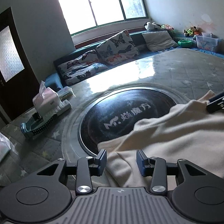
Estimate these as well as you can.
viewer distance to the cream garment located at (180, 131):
184 millimetres
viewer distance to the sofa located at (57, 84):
1263 millimetres
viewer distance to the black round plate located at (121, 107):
323 millimetres
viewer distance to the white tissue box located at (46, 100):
381 millimetres
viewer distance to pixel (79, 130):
298 millimetres
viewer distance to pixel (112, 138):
247 millimetres
